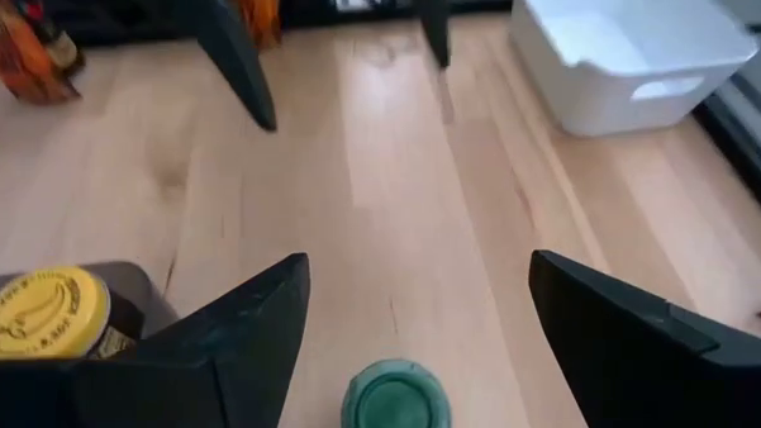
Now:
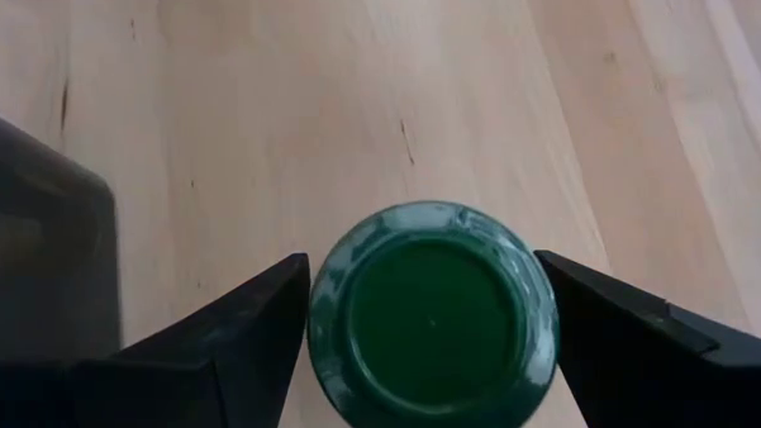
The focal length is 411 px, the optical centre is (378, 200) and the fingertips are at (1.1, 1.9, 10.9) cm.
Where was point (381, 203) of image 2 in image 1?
[375, 355]
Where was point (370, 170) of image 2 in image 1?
[368, 332]
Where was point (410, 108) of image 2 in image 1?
[397, 292]
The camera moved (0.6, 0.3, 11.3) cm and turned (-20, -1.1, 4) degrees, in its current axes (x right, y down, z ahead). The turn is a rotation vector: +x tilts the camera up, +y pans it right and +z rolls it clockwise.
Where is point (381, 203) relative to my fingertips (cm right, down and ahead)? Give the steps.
In image 1: (375, 355)
Lens distortion: small
With the camera's turn undone = (375, 355) rotated by (20, 1.1, -4) degrees = (388, 204)
Disparity in x = 388 - 381 = 7 px, too small to triangulate
Depth by eye ≈ 18.7 cm
Right of the camera = (x - centre x) · depth / focal length = (381 - 378) · 18.7 / 411 = 0.1 cm
Down from the camera = (y - centre y) · depth / focal length = (203 - 200) · 18.7 / 411 = 0.1 cm
Offset = (right, down, depth) - fingertips = (0.1, 0.1, 18.7) - (1.1, 1.9, 10.9) = (-1.0, -1.8, 7.8) cm
If I closed now, would that point be between the fingertips? no
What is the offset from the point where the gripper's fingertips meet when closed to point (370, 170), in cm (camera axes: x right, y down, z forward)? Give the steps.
In image 1: (368, 332)
Lens distortion: small, but the point shifts too little to triangulate reliably
Depth by eye ≈ 19.0 cm
Right of the camera = (x - centre x) · depth / focal length = (370 - 378) · 19.0 / 411 = -0.4 cm
Down from the camera = (y - centre y) · depth / focal length = (170 - 200) · 19.0 / 411 = -1.4 cm
Offset = (right, down, depth) - fingertips = (-0.4, -1.4, 19.0) - (1.1, 1.9, 10.9) = (-1.5, -3.3, 8.1) cm
If I closed now, would that point be between the fingertips? no
